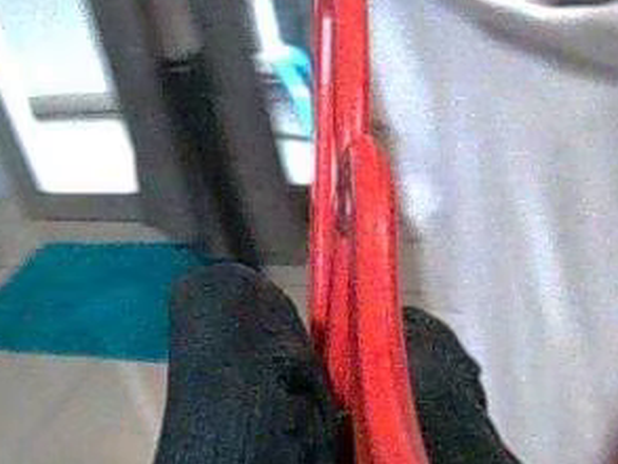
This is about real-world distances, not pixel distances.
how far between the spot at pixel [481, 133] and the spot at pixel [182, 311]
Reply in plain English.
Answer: My estimate is 40.8 centimetres.
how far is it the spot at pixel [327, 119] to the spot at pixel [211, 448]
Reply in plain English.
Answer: Roughly 4.7 centimetres in a straight line.
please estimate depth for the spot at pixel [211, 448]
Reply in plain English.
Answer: It's about 6.6 centimetres away.
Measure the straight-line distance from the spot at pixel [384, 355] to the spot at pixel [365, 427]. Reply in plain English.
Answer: Around 0.6 centimetres, point to point.
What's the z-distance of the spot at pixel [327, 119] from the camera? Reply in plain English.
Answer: It's 10.1 centimetres away.
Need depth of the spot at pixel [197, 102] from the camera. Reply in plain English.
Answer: That's 48.2 centimetres.
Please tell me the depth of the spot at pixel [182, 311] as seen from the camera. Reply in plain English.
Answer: Around 8.9 centimetres.
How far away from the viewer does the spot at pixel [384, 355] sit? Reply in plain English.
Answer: Estimated at 7.3 centimetres.
